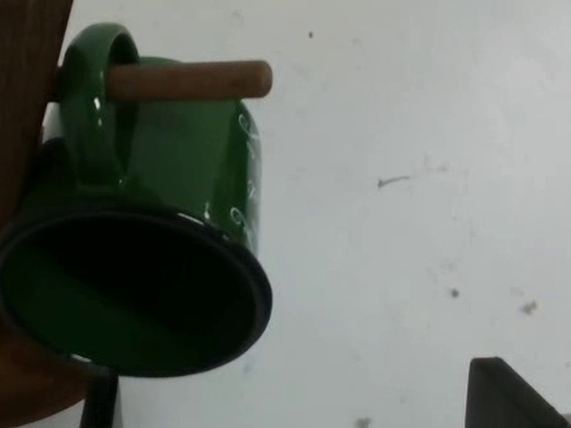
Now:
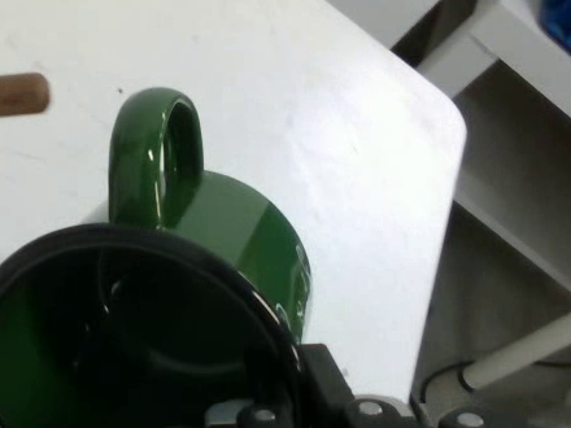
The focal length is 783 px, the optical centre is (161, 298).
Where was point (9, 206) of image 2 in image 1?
hidden
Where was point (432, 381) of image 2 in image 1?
out of view
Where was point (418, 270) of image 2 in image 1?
out of view
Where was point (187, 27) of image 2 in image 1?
out of view
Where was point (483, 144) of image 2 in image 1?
out of view
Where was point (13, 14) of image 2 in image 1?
out of view
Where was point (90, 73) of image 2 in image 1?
[283, 19]
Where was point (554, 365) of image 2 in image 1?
out of view
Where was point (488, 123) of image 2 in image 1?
out of view
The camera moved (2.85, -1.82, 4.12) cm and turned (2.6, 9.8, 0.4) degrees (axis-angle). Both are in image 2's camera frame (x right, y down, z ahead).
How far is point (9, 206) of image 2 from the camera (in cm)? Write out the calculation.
In image 1: hidden, so can't triangulate
Depth ≈ 36.6 cm
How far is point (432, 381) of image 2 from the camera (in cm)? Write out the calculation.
In image 1: out of view, so can't triangulate
Depth ≈ 138.3 cm
